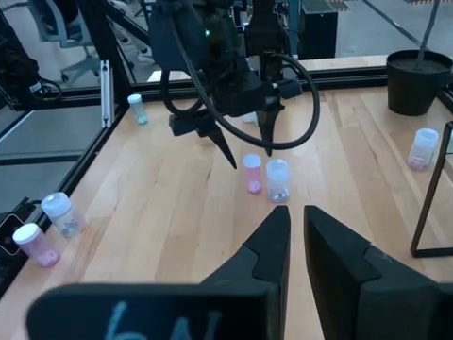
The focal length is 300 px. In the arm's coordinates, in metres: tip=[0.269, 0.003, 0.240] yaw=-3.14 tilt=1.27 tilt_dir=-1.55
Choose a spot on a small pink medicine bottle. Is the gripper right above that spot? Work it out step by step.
Small pink medicine bottle: pixel (31, 240)
Spot straight below the gripper: below the image
Error right in the image ≈ -0.316 m
Error up in the image ≈ 0.162 m
Image right, in the arm's axes = (cos(yaw), sin(yaw)) = (cos(-3.14), sin(-3.14)) = (-1.000, -0.002)
Image up, in the arm's axes = (-sin(yaw), cos(yaw)) = (0.002, -1.000)
Move = error right × image right + error up × image up = -0.316 × (-1.000, -0.002) + 0.162 × (0.002, -1.000) = (0.316, -0.161) m
Target = tip + move = (0.269, 0.003) + (0.316, -0.161) = (0.585, -0.158) m
Length of the move = √(0.316² + (-0.161)²) = 0.355 m
Lined up (within 0.02 m)? 0.355 ≥ 0.02, so no
